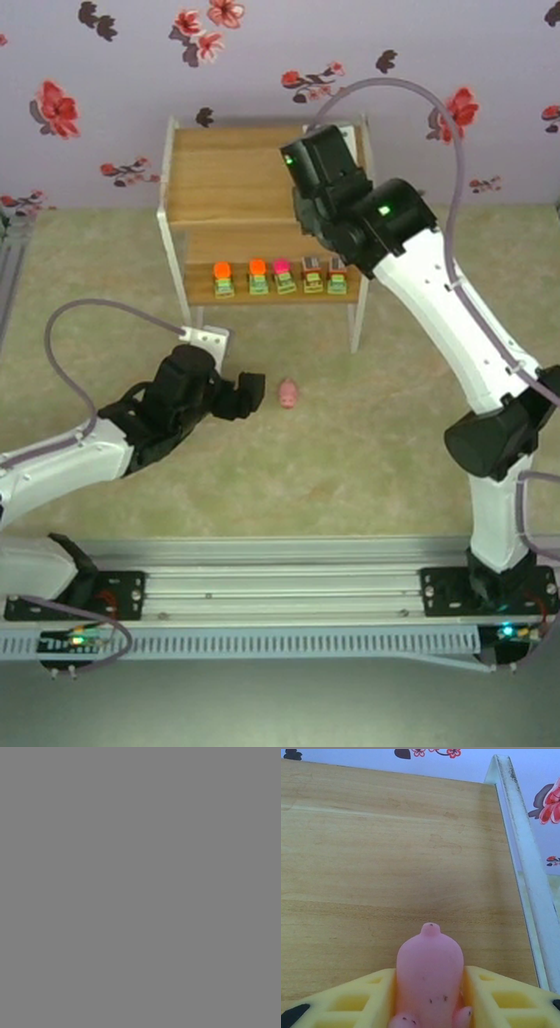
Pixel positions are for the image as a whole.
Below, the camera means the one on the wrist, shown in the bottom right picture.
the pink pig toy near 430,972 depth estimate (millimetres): 71
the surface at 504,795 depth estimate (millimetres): 147
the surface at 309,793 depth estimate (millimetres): 162
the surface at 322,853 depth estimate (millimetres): 137
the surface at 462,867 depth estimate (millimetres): 142
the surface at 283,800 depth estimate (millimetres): 156
